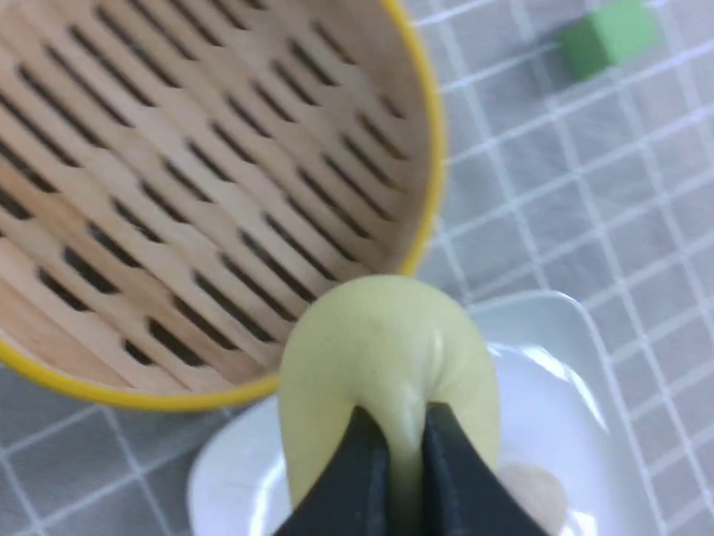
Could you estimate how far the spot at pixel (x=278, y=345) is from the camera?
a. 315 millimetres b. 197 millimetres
a
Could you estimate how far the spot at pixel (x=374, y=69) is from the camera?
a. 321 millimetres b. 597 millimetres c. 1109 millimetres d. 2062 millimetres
a
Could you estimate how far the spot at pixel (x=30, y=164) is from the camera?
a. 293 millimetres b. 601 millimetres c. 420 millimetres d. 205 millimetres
a
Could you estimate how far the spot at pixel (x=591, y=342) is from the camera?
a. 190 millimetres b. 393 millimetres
b
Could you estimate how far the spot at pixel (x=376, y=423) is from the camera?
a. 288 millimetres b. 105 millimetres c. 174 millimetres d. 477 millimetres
b
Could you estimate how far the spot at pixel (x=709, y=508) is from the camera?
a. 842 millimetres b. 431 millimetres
b
